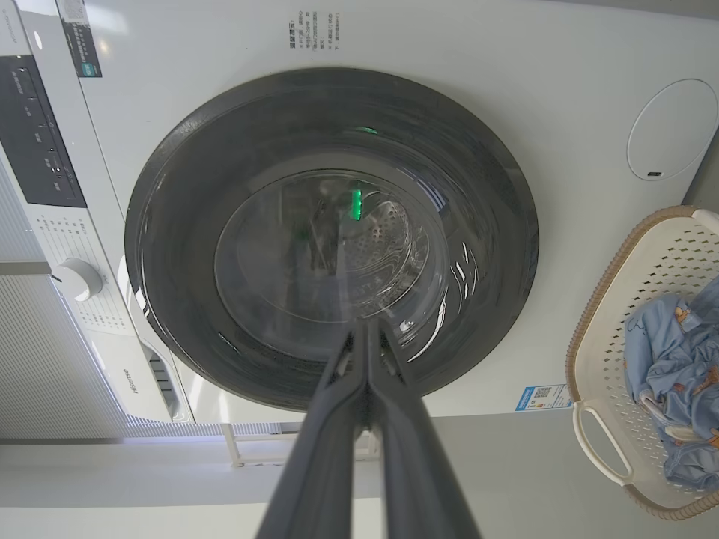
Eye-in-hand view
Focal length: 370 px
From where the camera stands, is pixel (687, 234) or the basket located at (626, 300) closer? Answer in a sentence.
Pixel (687, 234) is closest.
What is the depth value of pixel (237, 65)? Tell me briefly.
Depth: 31.6 cm.
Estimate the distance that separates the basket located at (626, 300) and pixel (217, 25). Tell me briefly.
Roughly 49.5 cm in a straight line.
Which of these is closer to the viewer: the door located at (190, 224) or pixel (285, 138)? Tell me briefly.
Going with pixel (285, 138).
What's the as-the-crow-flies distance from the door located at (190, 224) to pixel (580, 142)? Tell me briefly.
Straight line: 40.0 cm.
